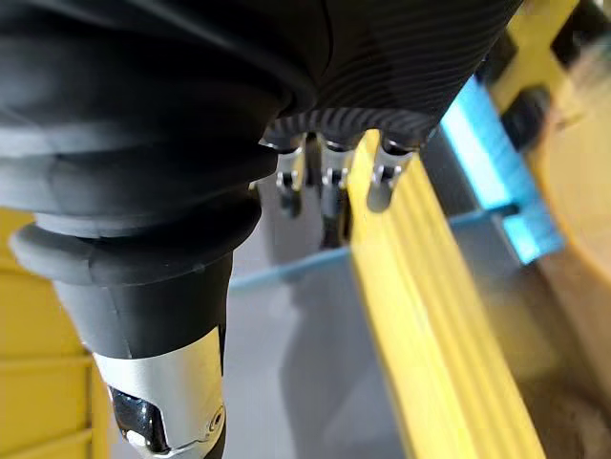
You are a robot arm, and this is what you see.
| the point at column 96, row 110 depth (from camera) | 4.0 cm |
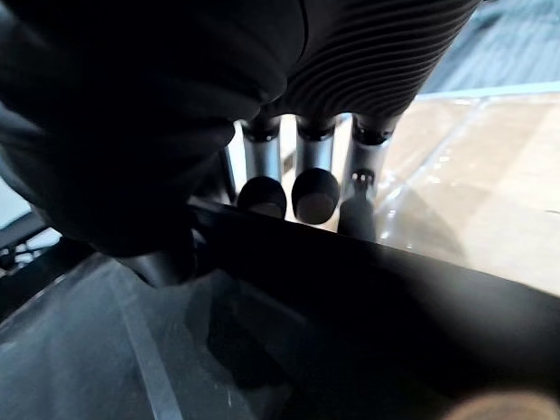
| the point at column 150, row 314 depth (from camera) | 12.7 cm |
